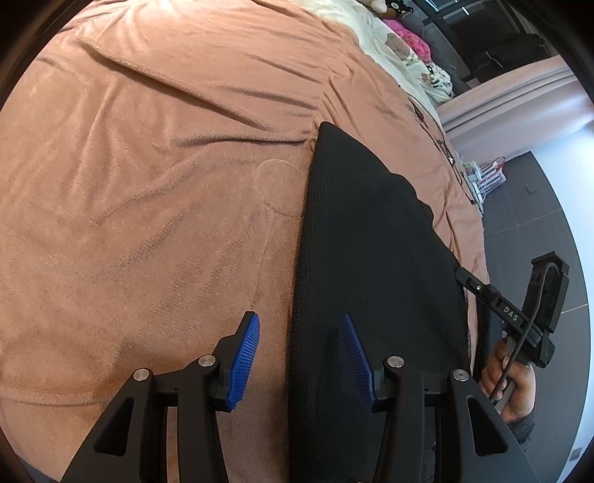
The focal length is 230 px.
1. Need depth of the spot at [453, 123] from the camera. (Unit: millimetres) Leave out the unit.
1082
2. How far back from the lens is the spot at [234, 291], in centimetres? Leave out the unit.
12.4
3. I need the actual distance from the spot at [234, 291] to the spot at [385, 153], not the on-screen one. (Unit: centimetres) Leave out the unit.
30.8
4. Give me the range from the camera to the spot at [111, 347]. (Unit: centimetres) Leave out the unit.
7.6
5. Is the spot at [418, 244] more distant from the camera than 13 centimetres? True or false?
True.
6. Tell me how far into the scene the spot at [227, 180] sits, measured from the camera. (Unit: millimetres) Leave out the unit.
141
